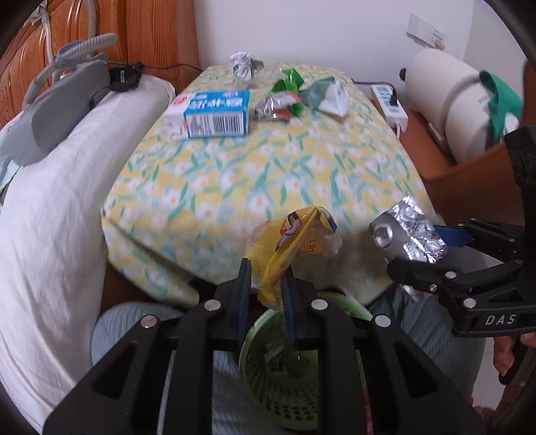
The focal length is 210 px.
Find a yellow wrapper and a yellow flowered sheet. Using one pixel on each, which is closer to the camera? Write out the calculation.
Yellow wrapper: at (291, 241), depth ≈ 10.9 cm
Yellow flowered sheet: at (268, 173), depth ≈ 20.7 cm
Comparison: 10.9 < 20.7
Closer: yellow wrapper
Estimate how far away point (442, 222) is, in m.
0.191
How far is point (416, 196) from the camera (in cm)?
19.7
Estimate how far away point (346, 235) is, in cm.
19.1
